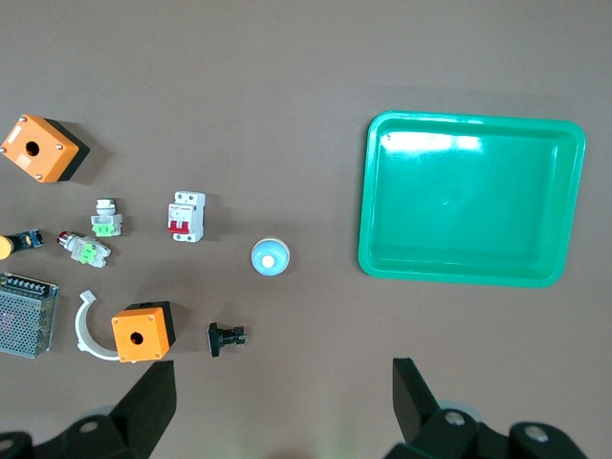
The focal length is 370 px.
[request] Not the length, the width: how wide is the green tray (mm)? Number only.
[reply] 330
